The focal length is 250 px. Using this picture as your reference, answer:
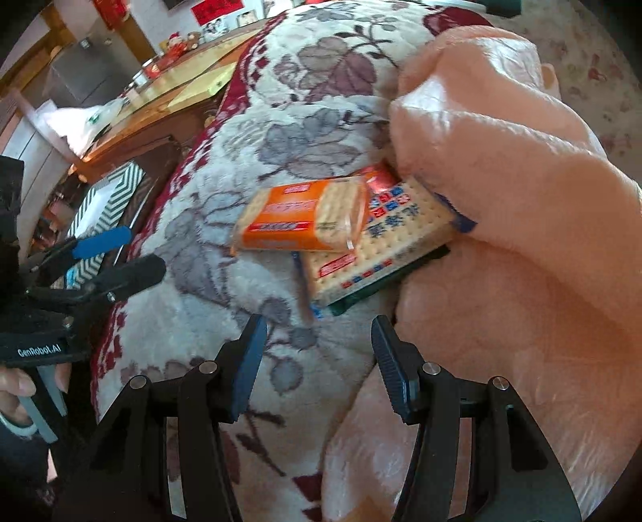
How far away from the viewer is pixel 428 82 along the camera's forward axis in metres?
0.177

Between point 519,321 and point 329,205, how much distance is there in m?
0.140

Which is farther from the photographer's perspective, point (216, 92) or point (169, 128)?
point (169, 128)

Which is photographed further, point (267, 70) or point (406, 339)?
point (267, 70)

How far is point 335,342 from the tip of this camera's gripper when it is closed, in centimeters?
5.1

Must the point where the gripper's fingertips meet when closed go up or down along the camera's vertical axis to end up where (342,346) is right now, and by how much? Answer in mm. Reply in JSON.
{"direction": "down", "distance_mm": 24}

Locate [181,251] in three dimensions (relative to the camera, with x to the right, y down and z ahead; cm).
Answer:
(-13.7, -1.2, 22.2)

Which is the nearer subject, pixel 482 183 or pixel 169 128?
pixel 482 183

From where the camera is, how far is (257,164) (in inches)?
10.36

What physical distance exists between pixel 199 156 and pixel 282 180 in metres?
0.175

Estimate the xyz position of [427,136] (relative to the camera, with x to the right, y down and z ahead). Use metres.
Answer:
(0.080, -0.092, 0.151)

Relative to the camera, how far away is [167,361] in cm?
18.7

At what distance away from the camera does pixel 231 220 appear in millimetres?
233

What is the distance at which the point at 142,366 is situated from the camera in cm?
19.2

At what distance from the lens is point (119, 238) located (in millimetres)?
164

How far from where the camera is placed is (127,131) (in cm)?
55.7

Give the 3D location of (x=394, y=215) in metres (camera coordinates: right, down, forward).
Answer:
(0.052, -0.033, 0.161)

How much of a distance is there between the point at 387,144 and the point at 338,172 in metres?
0.070

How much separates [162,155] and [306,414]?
0.451m

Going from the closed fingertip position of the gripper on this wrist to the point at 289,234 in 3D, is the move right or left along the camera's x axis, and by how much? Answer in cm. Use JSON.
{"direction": "left", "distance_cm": 2.1}

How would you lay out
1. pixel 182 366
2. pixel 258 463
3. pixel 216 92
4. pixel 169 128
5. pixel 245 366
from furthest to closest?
pixel 169 128 > pixel 216 92 > pixel 182 366 > pixel 258 463 > pixel 245 366

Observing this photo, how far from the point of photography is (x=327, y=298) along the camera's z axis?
160mm

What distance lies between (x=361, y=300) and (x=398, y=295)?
0.089ft

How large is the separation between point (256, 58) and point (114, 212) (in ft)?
1.216

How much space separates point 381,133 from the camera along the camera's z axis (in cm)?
25.5

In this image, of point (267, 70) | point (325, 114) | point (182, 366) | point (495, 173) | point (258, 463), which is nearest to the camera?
point (495, 173)

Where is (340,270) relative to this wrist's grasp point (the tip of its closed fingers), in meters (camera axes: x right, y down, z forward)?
(0.013, -0.032, 0.030)
